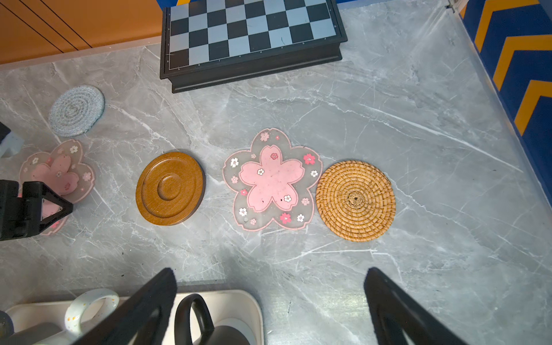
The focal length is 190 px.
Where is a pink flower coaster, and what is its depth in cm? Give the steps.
Position in the image: (272, 179)
Endpoints: (224, 180), (319, 178)
Apparent size = √((319 - 224)² + (180 - 178)²) = 95 px
Actual size ≈ 14.5 cm
Distance from the camera = focal length · actual size / apparent size = 190 · 14.5 / 95 = 29.0 cm
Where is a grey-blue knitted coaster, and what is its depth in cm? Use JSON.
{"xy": [77, 110], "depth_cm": 36.9}
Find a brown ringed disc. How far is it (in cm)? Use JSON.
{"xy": [170, 188], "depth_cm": 30.8}
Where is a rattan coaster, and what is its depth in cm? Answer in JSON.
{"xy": [356, 200], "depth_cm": 27.4}
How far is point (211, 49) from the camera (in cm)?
33.5
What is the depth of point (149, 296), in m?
0.076
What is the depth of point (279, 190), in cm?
29.2
